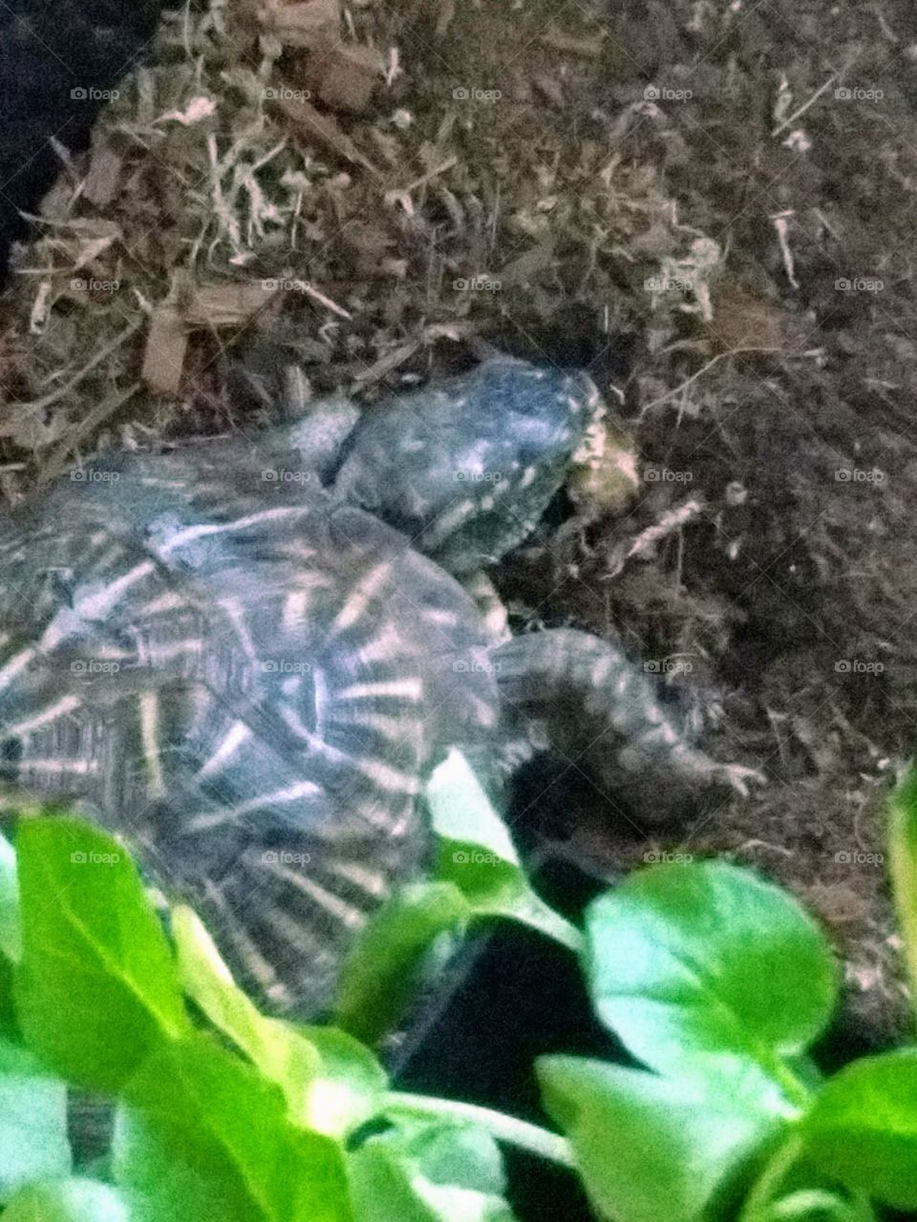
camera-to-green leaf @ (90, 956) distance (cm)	27.3
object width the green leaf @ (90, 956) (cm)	2.2
